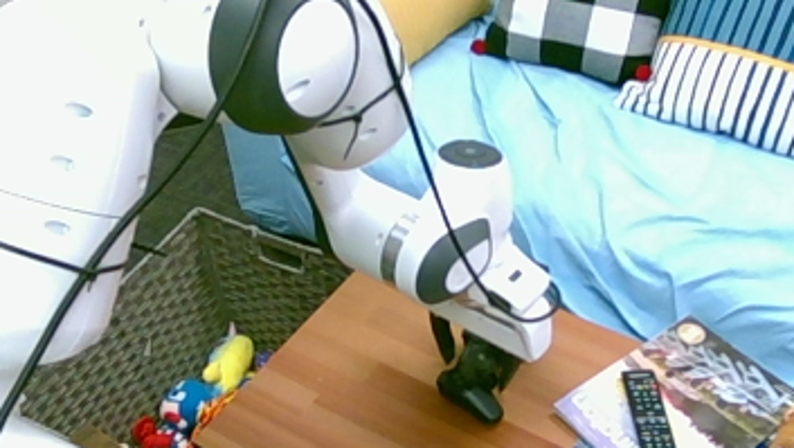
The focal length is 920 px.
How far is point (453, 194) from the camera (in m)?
0.931
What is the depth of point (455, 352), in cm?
121.7
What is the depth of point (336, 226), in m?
0.947
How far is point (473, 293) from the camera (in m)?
1.041
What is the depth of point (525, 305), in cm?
102.2
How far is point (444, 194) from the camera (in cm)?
93.3
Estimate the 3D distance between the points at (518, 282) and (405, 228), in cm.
16.8
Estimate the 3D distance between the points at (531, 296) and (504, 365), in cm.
14.0
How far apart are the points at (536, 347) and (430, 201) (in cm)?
23.4
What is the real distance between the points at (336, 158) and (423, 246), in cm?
18.2
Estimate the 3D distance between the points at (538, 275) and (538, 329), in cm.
6.2
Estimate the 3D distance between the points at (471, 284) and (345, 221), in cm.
14.5
